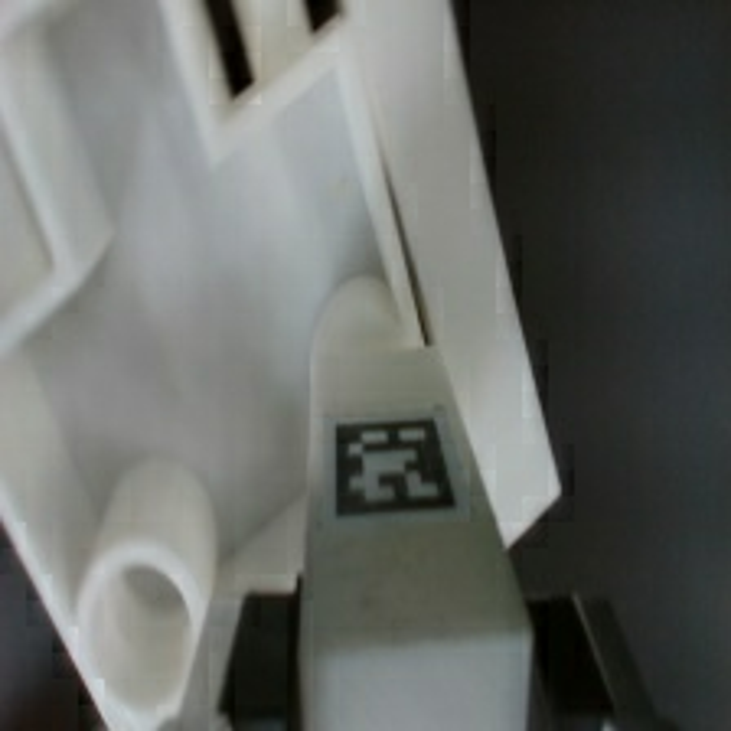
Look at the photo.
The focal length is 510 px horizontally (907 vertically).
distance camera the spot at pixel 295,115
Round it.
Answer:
14 cm
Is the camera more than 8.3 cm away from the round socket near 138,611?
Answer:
Yes
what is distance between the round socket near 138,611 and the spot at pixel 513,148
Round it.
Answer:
14 cm
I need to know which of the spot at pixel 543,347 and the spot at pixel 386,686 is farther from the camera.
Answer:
The spot at pixel 543,347
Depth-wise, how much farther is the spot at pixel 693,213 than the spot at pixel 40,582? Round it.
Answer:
4 cm
